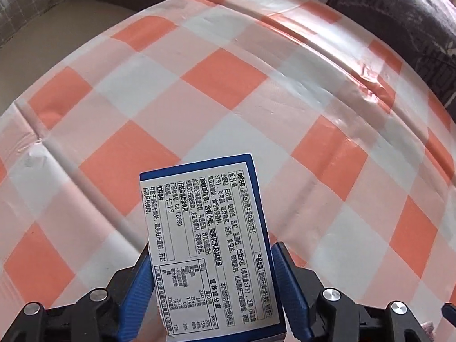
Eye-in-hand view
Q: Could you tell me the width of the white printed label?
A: Around 0.050 m
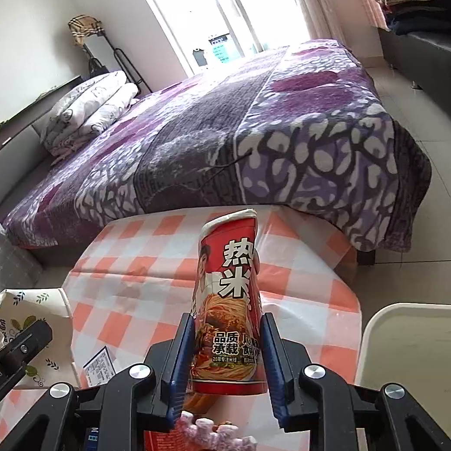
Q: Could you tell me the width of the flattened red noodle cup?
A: Around 0.030 m
